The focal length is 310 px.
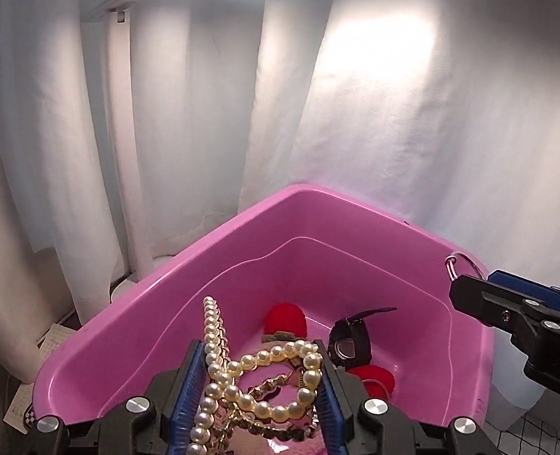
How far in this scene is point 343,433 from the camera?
0.07 m

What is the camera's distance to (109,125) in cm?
29.3

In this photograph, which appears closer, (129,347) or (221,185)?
(129,347)

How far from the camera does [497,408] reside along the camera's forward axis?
0.924ft

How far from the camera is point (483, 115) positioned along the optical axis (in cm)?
25.7

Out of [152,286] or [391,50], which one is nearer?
[152,286]

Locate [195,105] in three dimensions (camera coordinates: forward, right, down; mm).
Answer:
(381, -109, -167)

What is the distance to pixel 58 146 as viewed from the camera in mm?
228

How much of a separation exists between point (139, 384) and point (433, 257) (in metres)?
0.32

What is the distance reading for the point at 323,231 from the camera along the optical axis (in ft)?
1.23

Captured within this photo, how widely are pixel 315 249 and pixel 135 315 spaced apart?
245mm

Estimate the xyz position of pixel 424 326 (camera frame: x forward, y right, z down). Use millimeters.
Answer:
(335, 180, 116)

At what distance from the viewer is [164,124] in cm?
33.6

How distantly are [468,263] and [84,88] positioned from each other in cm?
44.4

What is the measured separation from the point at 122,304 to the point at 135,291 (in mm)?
16

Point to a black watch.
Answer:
(350, 343)

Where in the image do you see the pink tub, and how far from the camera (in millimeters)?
[176, 276], 229 millimeters

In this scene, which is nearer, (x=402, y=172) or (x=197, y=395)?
(x=197, y=395)

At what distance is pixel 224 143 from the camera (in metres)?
0.44
